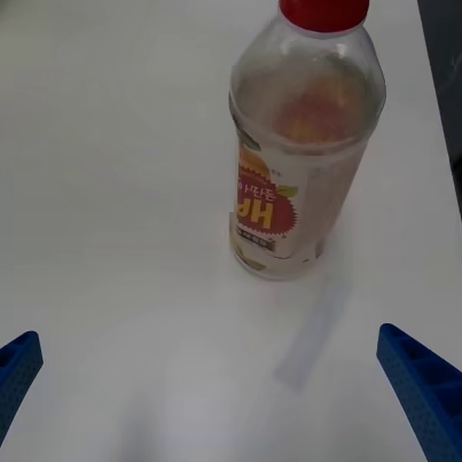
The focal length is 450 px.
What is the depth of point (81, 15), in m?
0.461
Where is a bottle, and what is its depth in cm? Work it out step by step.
Pixel: (302, 109)
Endpoints: (233, 69), (374, 127)
Size in pixels = sqrt((374 - 233)^2 + (127 - 69)^2) = 152 px
Real size: about 6.5 cm
Distance = focal length * real size / size in pixels = 450 * 6.5 / 152 = 19.2 cm
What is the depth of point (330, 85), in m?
0.172
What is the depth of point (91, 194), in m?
0.352
